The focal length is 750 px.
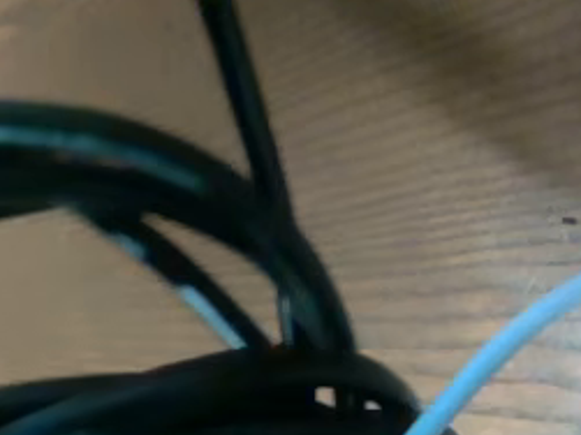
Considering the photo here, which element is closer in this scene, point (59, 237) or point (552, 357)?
point (552, 357)

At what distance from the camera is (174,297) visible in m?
0.301

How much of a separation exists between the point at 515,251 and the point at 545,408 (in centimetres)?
4.4

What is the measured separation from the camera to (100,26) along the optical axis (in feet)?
0.916

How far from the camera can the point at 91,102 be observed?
299 mm

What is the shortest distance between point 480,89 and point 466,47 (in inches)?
0.41

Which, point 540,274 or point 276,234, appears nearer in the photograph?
point 276,234

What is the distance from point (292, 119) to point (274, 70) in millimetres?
15

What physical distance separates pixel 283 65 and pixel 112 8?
0.083 metres

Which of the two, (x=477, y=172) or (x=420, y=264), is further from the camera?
(x=420, y=264)

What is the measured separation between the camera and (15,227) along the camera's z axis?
381mm

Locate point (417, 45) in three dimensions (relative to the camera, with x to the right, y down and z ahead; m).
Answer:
(0.031, -0.042, 0.192)

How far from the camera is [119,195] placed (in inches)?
3.80

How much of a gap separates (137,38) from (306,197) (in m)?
0.087

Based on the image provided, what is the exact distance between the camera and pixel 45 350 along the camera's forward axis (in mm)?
406

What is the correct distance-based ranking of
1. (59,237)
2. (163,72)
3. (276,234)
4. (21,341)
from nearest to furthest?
(276,234)
(163,72)
(59,237)
(21,341)

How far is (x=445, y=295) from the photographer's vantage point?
20.9 cm

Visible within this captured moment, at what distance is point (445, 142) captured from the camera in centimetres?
19.5

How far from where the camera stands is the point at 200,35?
0.244 meters

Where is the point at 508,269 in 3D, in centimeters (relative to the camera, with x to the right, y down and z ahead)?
(5.5, 1.4, 19.4)

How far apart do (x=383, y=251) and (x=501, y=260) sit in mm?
37

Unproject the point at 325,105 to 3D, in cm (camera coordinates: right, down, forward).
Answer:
(1.0, -3.2, 21.8)

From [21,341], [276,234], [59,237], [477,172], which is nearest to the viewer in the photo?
[276,234]
